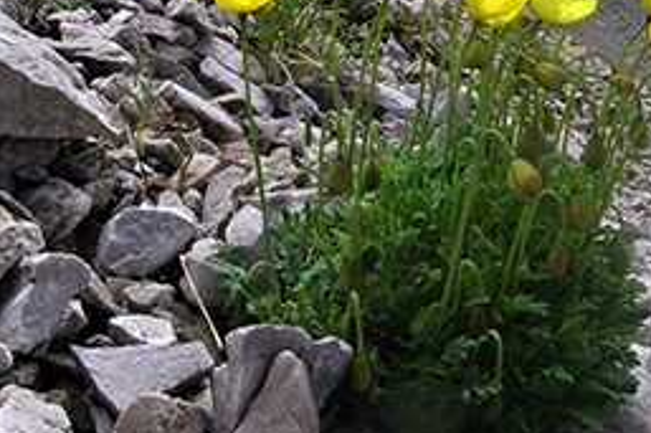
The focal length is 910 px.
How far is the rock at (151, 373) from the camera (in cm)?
49.5
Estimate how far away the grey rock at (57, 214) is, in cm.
58.1
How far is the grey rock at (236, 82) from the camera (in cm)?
87.7
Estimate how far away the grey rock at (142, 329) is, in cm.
52.6
